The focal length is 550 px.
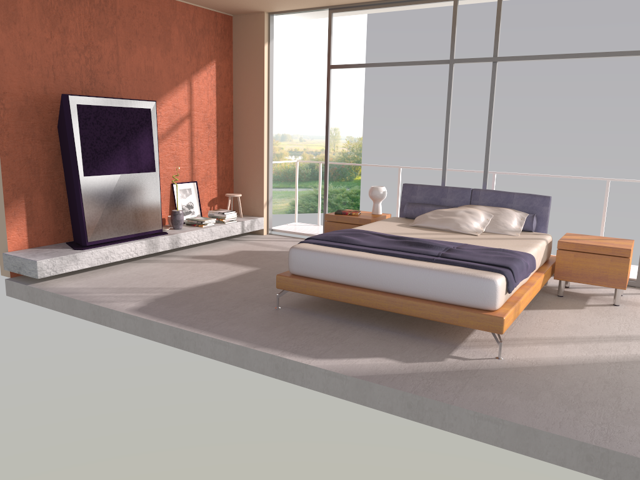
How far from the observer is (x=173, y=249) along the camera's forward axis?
7204 millimetres

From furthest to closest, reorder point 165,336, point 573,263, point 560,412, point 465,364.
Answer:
point 573,263
point 165,336
point 465,364
point 560,412

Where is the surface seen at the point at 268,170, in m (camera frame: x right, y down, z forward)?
(-0.76, -1.03, 8.18)

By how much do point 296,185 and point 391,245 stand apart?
14.2ft

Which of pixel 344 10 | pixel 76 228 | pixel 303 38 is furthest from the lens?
pixel 303 38

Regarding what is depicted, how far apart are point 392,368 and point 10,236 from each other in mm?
4185

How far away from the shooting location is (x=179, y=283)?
18.5 ft

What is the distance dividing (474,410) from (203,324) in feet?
7.42

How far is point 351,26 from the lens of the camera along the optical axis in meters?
25.4

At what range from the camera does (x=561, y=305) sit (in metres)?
5.21

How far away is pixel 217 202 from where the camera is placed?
323 inches

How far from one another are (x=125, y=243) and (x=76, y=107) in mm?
1513

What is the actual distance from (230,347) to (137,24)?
447cm

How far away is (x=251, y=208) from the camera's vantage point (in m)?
8.35

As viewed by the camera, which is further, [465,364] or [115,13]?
[115,13]

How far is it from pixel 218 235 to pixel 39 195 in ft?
7.55

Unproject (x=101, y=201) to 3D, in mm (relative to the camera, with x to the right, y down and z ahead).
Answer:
(-2344, -412, 5947)

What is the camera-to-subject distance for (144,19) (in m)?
6.69

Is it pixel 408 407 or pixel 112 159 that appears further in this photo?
pixel 112 159

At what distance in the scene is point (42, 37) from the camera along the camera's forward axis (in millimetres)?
5646

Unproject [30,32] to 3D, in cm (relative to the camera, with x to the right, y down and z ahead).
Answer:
(-290, -208, 554)

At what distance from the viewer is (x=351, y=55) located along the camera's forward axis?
25623 millimetres

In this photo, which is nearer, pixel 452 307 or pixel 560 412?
pixel 560 412
